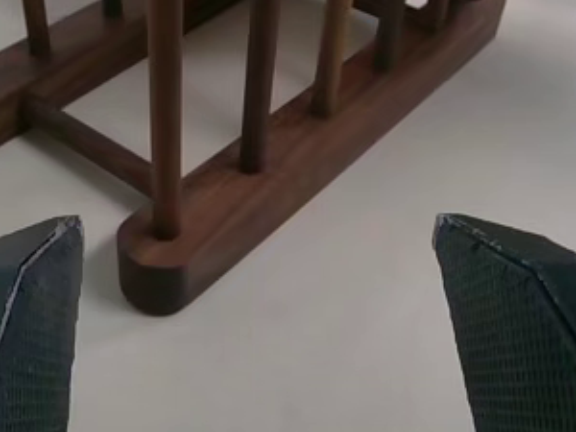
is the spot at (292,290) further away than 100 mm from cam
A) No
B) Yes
B) Yes
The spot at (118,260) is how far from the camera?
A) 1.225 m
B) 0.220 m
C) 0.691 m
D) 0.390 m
B) 0.220 m
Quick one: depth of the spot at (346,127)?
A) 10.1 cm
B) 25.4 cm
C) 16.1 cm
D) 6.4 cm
B) 25.4 cm
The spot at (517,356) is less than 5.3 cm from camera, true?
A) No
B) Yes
A) No
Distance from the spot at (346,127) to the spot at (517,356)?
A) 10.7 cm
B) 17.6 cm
B) 17.6 cm
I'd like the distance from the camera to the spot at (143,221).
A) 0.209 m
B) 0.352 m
A) 0.209 m
